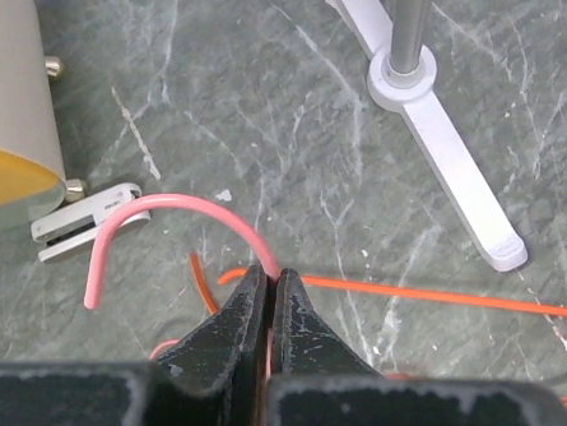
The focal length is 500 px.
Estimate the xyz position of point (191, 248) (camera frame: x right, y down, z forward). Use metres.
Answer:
(-0.083, 0.032, 0.456)

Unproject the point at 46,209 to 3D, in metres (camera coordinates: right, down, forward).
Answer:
(-0.204, -0.003, 0.434)

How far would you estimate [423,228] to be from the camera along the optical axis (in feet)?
1.41

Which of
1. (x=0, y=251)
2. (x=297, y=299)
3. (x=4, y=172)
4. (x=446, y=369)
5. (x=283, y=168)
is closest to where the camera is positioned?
(x=297, y=299)

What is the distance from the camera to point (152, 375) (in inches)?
1.50

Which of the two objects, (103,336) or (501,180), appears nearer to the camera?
(501,180)

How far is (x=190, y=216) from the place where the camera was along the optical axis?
46.0 cm

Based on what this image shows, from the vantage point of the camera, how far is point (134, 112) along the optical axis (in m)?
0.48

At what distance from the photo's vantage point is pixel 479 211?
15.93 inches

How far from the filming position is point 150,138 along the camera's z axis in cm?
47.6

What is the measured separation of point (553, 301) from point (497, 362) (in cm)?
6.9

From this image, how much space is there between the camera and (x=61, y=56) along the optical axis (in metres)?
0.50

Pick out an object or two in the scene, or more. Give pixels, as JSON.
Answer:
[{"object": "orange hanger", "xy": [438, 296]}, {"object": "pink hanger", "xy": [177, 205]}]

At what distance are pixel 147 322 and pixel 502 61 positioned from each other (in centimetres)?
39.5

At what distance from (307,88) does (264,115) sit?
0.05 meters

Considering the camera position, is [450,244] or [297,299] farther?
[450,244]

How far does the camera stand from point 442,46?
0.45 m

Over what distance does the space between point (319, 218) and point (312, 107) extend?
0.336 feet
